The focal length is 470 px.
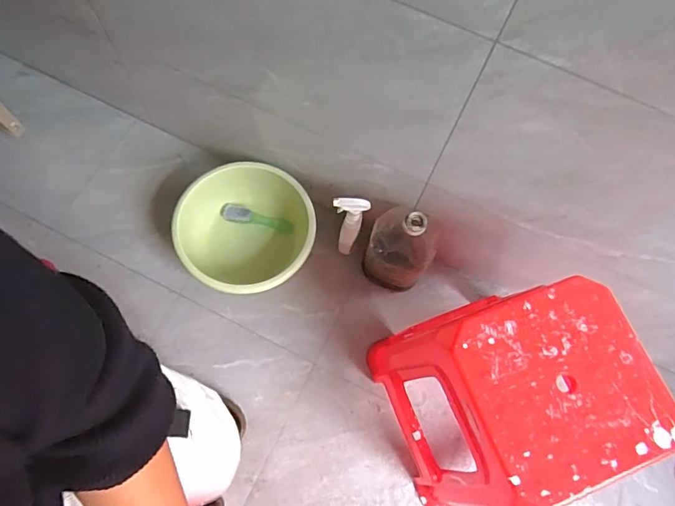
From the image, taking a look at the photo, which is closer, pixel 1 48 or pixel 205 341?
pixel 205 341

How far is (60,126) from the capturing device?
4.588 ft

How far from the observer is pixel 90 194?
1335 millimetres

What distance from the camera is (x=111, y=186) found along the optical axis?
133.5 cm

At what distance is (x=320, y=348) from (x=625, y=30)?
0.902 m

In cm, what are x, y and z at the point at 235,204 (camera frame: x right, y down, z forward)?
(-27.8, -13.1, 127.6)

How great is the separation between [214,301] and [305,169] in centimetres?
41.9

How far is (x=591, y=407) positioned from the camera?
717mm

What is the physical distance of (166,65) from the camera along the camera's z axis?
107.9cm

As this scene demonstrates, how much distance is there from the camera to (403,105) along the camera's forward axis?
0.812 metres

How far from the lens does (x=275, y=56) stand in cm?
84.5

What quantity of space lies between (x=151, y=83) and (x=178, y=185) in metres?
0.275

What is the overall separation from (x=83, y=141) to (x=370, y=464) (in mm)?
1197

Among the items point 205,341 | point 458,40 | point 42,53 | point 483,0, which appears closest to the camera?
point 483,0

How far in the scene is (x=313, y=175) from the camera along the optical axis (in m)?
1.188

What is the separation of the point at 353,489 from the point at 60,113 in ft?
4.382

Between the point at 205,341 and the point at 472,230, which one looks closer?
the point at 472,230

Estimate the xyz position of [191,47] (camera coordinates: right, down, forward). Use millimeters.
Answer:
(-305, -427, 976)

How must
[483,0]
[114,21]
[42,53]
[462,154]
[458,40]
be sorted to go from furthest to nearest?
[42,53] → [114,21] → [462,154] → [458,40] → [483,0]

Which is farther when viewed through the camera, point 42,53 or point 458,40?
point 42,53

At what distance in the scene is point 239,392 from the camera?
1.153 metres

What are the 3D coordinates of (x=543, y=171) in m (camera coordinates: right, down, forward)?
(0.351, -0.138, 0.798)

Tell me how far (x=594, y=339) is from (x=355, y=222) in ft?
1.891
